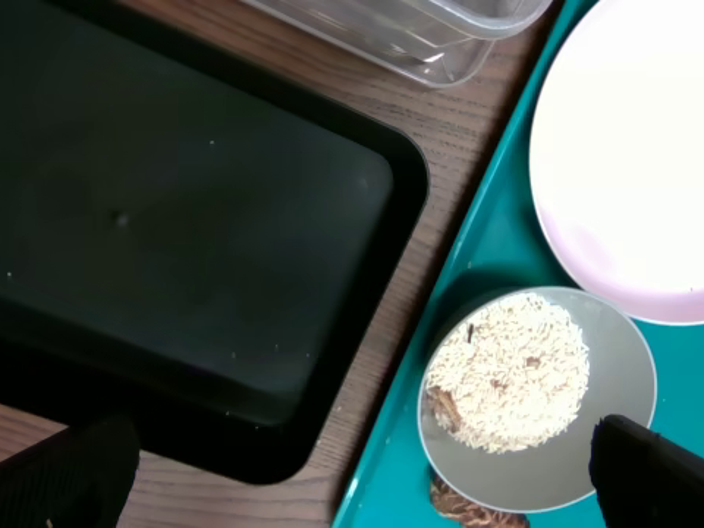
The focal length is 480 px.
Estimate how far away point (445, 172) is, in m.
0.254
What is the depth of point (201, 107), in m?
0.234
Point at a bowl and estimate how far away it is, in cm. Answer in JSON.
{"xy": [527, 481], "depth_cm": 25.6}
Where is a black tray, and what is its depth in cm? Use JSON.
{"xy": [103, 298], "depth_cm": 25.0}
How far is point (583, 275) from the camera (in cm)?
25.4
